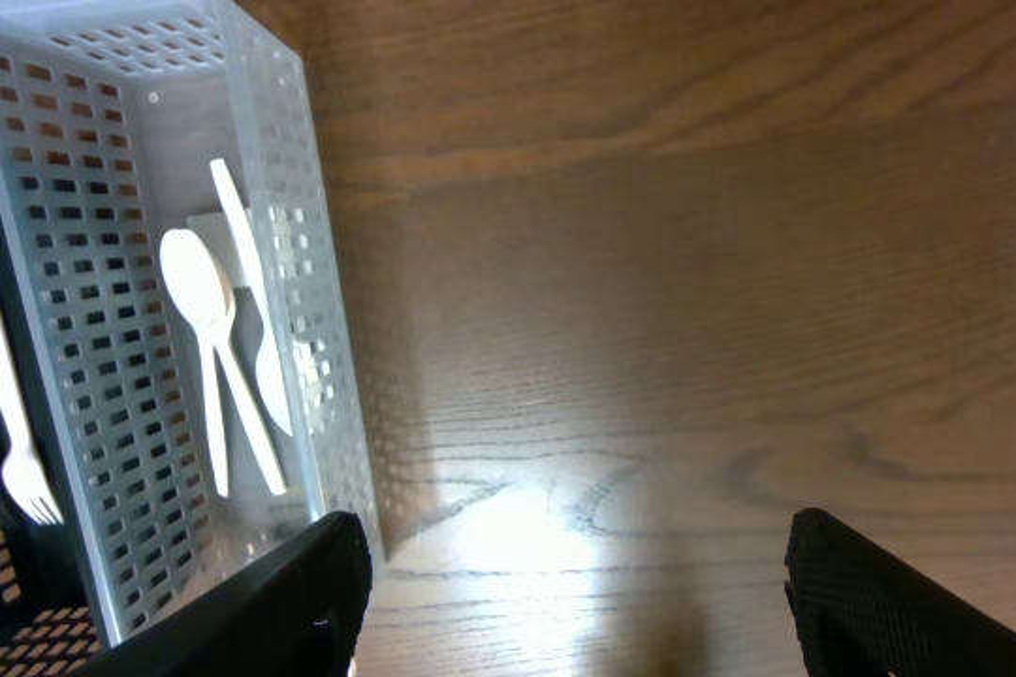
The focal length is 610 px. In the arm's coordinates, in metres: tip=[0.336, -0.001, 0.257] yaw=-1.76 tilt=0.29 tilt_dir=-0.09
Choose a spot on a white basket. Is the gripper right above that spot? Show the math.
White basket: at (130, 91)
Where the gripper would land: (582, 332)
Gap right in the image ≈ -0.258 m
Gap up in the image ≈ 0.137 m
Image right, in the arm's axes = (cos(yaw), sin(yaw)) = (cos(-1.76), sin(-1.76)) = (-0.188, -0.982)
Image up, in the arm's axes = (-sin(yaw), cos(yaw)) = (0.982, -0.188)
Move = gap right * image right + gap up * image up = -0.258 * (-0.188, -0.982) + 0.137 * (0.982, -0.188) = (0.183, 0.228) m
Goal = tip + move = (0.336, -0.001) + (0.183, 0.228) = (0.519, 0.227) m
Length of the move = sqrt(0.183^2 + 0.228^2) = 0.292 m
Lined up (within 0.02 m)? 0.292 >= 0.02, so no
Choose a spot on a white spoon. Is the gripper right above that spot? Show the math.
White spoon: at (198, 284)
Where the gripper would land: (582, 332)
Gap right in the image ≈ -0.219 m
Gap up in the image ≈ 0.027 m
Image right, in the arm's axes = (cos(yaw), sin(yaw)) = (cos(-1.76), sin(-1.76)) = (-0.188, -0.982)
Image up, in the arm's axes = (-sin(yaw), cos(yaw)) = (0.982, -0.188)
Move = gap right * image right + gap up * image up = -0.219 * (-0.188, -0.982) + 0.027 * (0.982, -0.188) = (0.068, 0.210) m
Goal = tip + move = (0.336, -0.001) + (0.068, 0.210) = (0.404, 0.209) m
Length of the move = sqrt(0.068^2 + 0.210^2) = 0.221 m
Lined up (within 0.02 m)? 0.221 >= 0.02, so no
